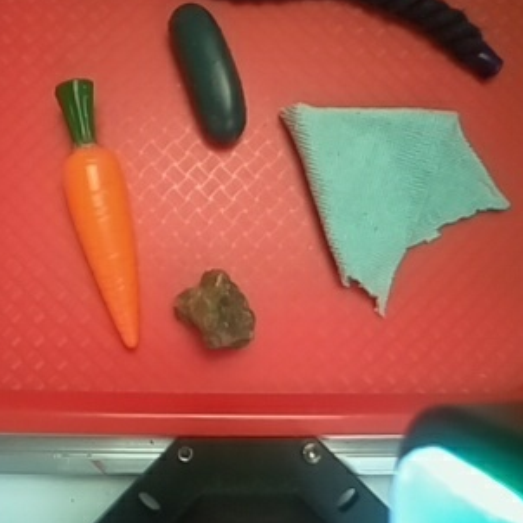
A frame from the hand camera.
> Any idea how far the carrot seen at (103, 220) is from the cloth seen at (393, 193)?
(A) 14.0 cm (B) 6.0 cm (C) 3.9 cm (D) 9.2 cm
(A)
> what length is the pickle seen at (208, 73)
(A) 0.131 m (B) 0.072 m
(B)
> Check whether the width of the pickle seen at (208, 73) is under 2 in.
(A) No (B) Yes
(B)
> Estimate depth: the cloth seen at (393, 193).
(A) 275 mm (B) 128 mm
(A)
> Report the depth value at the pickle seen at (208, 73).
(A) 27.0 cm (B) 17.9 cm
(A)
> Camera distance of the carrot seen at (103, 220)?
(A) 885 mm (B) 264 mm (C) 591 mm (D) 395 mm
(B)
